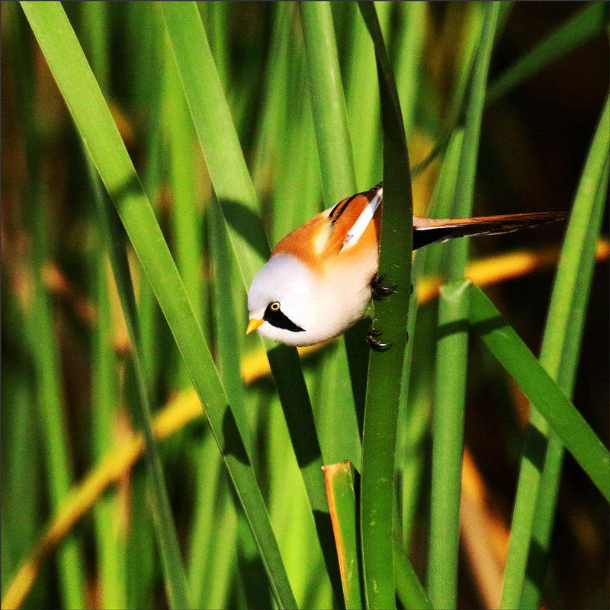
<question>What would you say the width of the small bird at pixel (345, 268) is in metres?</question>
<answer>0.055</answer>
